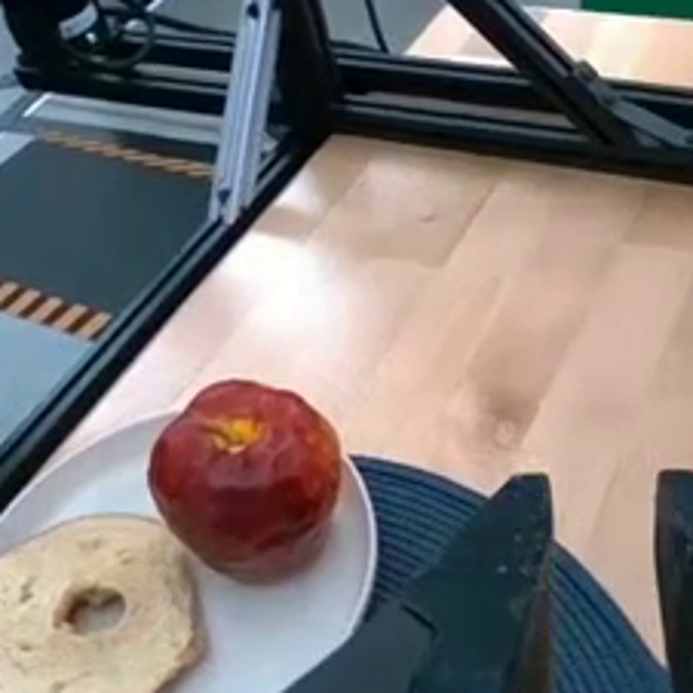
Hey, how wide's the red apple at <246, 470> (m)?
0.075 meters.

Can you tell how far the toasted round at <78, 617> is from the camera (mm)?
429 millimeters.

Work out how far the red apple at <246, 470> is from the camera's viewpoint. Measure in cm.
38.1 centimeters.

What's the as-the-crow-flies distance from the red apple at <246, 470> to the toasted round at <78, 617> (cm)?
12.0 centimeters.

